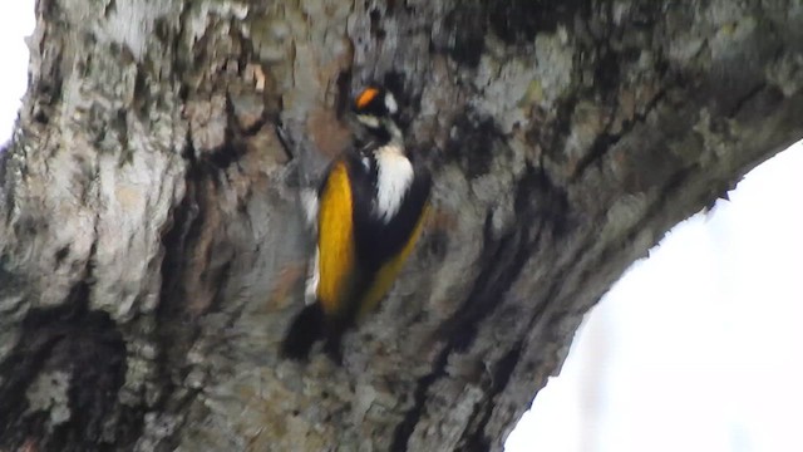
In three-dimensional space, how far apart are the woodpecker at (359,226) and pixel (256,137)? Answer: 0.5 feet
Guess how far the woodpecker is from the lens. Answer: 5.3 feet
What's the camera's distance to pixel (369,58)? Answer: 5.1 feet
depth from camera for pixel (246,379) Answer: 5.1 feet
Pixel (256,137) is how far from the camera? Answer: 5.0 feet
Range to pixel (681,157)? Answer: 5.2 feet
